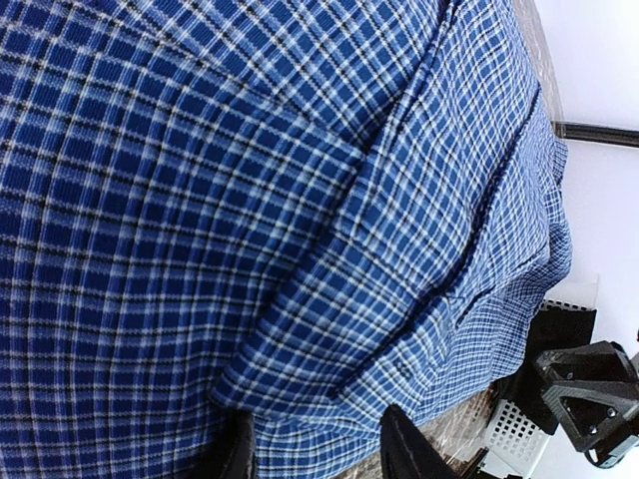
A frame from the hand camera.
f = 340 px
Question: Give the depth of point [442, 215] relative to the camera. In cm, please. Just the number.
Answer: 9.4

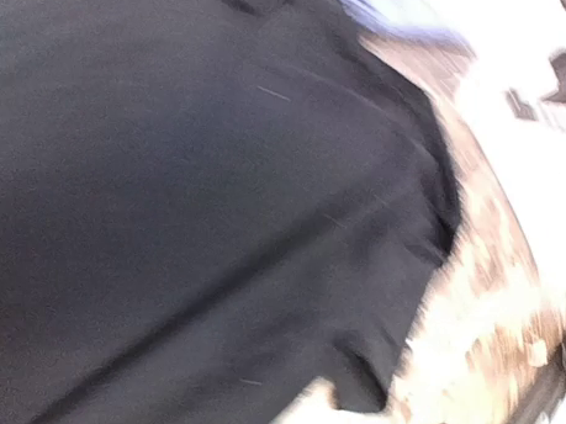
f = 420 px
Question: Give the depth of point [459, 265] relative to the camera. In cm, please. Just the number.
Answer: 43.0

